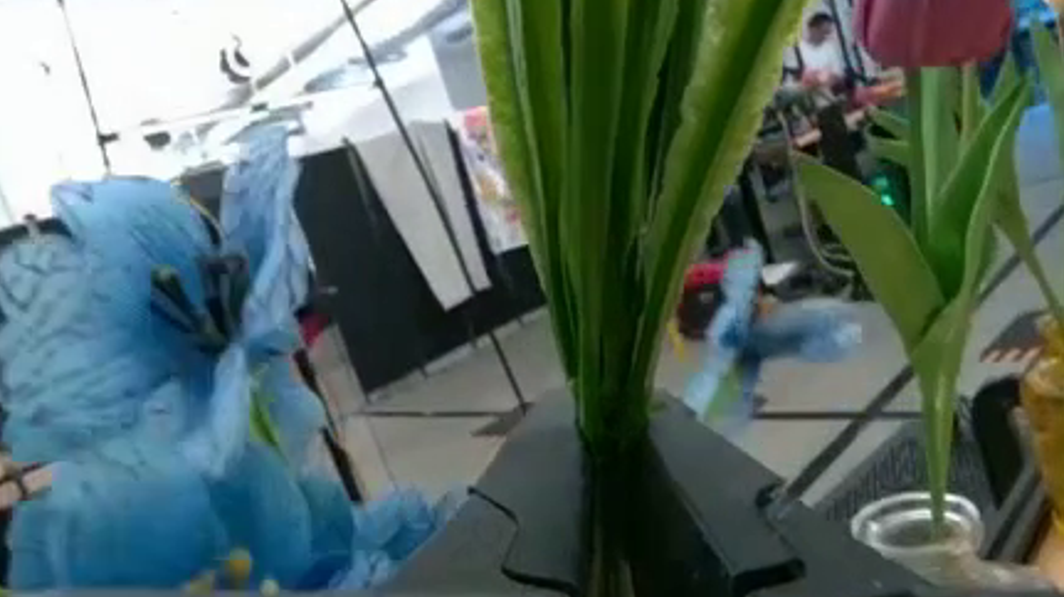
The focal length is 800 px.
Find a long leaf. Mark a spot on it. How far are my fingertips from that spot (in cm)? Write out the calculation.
Where the fingertips would meet: pixel (606, 441), depth: about 11.0 cm
Long leaf: pixel (867, 228), depth: about 22.1 cm
Forward = object depth - fingertip depth = 22.1 - 11.0 = 11.1 cm
Right of the fingertips: about 8.3 cm
Down from the fingertips: about -3.9 cm
Distance = sqrt(forward^2 + right^2 + down^2) = sqrt(11.1^2 + 8.3^2 + (-3.9)^2) = 14.4 cm
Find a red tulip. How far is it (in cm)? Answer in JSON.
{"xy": [934, 18], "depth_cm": 18.8}
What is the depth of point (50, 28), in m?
3.022
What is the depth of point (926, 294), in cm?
23.3
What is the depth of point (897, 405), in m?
2.689
